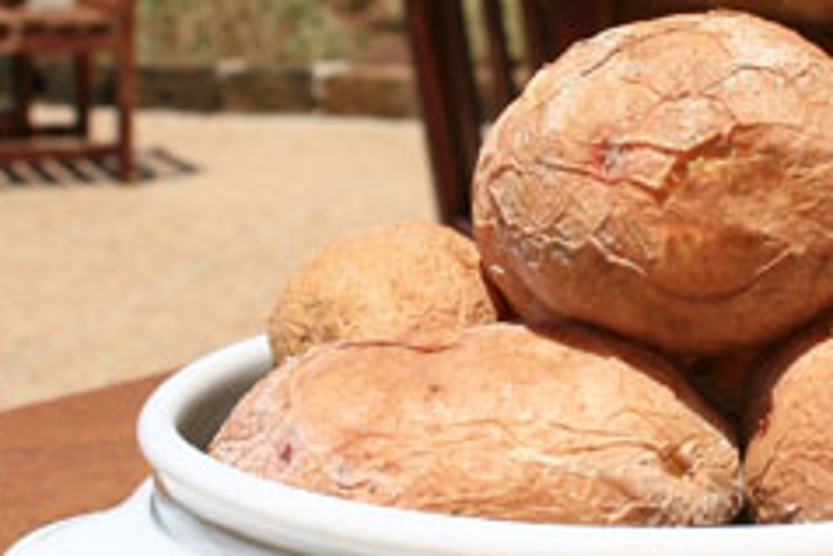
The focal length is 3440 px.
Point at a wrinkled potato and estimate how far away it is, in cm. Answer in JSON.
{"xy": [491, 428], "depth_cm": 45.4}
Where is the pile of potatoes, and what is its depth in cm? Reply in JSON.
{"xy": [687, 312], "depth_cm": 48.0}
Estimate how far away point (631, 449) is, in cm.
45.4
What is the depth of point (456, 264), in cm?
53.0
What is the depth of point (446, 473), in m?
0.45
